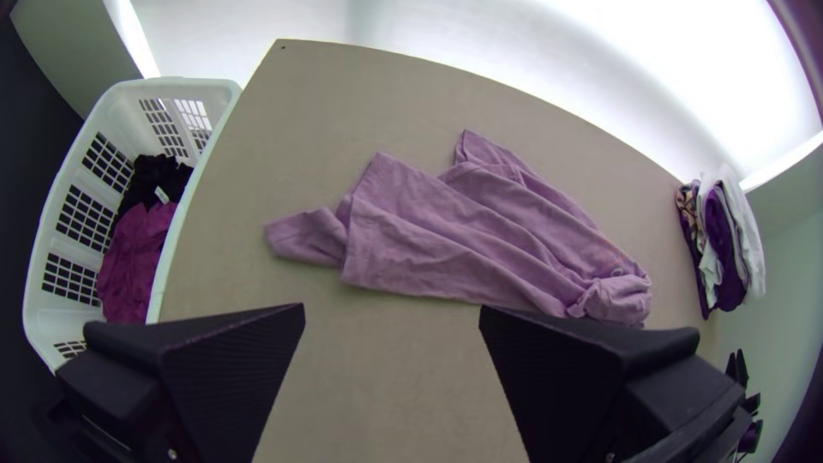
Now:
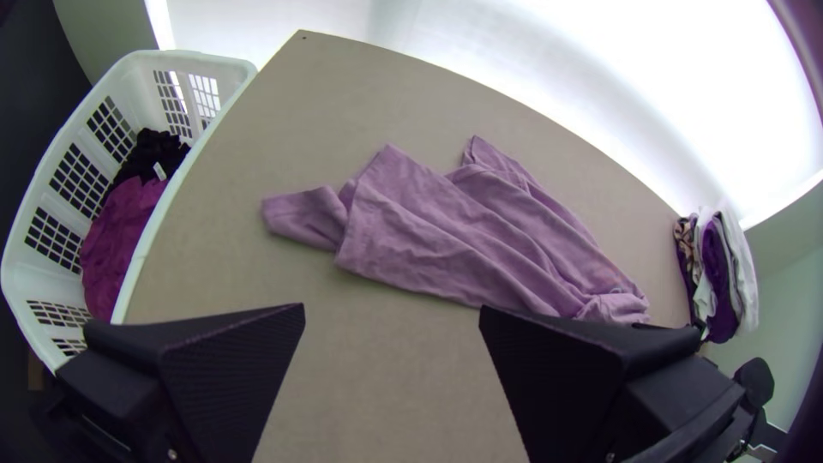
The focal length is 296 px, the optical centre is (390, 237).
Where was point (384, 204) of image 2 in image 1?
[381, 218]
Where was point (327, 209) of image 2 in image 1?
[327, 230]
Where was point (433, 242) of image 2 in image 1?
[431, 248]
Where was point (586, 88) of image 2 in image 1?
[576, 64]
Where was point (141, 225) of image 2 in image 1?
[152, 254]
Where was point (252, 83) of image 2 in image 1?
[239, 102]
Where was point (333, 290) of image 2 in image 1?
[341, 303]
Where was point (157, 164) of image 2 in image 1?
[158, 188]
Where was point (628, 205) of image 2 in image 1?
[628, 179]
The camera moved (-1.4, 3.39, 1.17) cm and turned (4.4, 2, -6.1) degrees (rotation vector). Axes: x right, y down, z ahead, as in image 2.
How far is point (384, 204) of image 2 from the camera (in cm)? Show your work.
In image 1: (381, 218)
Lens distortion: small
Corrected for the turn = (381, 218) rotated by (-4.4, -2, 6.1) degrees = (372, 239)
Disparity in y = 239 − 204 = 35 px
Pixels from centre = 239 − 237 = 2 px
Depth = (focal length × move down − pixels from centre × move ahead) ÷ disparity = (296 × 3.39 − 2 × 1.17) ÷ 35 = (1003.44 − 2.34) ÷ 35 = 1001.1 ÷ 35 = 28.6 cm
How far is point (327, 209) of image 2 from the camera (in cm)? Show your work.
In image 1: (327, 230)
Lens distortion: small
Corrected for the turn = (327, 230) rotated by (-4.4, -2, 6.1) degrees = (316, 245)
Disparity in y = 245 − 209 = 36 px
Pixels from centre = 245 − 237 = 8 px
Depth = (focal length × move down − pixels from centre × move ahead) ÷ disparity = (296 × 3.39 − 8 × 1.17) ÷ 36 = (1003.44 − 9.36) ÷ 36 = 994.08 ÷ 36 = 27.6 cm
